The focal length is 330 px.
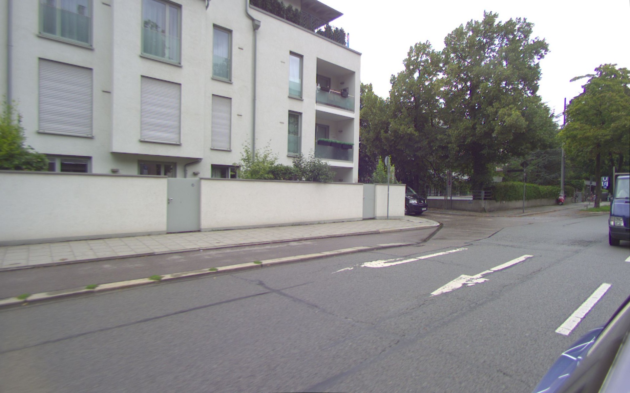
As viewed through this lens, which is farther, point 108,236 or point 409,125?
point 409,125

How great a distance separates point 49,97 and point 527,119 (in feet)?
78.1

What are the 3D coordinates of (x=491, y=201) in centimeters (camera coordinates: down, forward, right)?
(62, 2415, 1336)

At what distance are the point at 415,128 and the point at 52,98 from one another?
22973 mm

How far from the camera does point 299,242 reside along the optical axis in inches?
362

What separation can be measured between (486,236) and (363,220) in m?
4.90

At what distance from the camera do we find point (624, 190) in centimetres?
1042

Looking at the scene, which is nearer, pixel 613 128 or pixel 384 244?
pixel 384 244

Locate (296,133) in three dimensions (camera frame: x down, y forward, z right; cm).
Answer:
(-297, 1701, -75)

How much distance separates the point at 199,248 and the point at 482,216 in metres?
17.6

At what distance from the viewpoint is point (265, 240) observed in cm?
901

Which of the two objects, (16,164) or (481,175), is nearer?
(16,164)

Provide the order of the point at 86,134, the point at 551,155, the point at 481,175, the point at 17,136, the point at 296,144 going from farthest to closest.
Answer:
the point at 551,155 > the point at 481,175 > the point at 296,144 > the point at 86,134 > the point at 17,136

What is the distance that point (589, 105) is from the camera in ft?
86.6

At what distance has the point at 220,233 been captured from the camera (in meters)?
9.67

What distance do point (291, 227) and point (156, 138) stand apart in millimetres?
5906

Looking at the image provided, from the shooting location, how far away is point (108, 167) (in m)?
11.4

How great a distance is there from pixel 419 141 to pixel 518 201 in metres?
10.6

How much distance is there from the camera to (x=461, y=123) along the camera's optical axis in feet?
72.5

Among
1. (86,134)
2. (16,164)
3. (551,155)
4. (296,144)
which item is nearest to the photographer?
(16,164)

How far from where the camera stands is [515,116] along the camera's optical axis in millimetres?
18629

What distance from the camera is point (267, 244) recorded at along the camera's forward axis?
339 inches

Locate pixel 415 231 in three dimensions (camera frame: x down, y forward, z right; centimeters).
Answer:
(148, 1277, 410)
